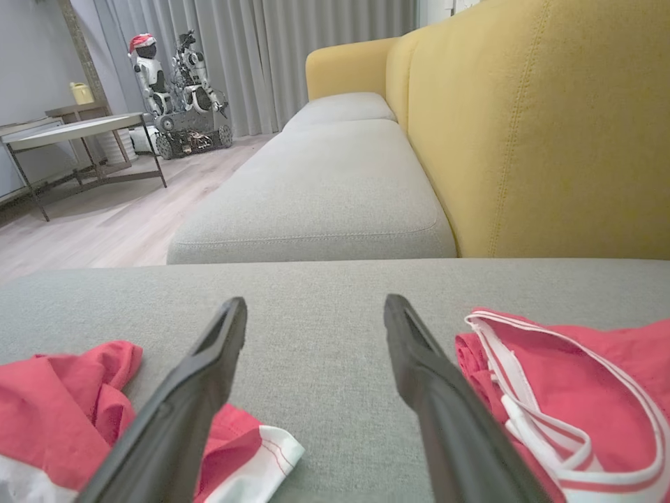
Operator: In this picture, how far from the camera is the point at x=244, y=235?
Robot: 0.636 metres
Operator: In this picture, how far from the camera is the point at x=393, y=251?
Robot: 0.602 metres
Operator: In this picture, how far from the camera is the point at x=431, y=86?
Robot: 0.929 metres
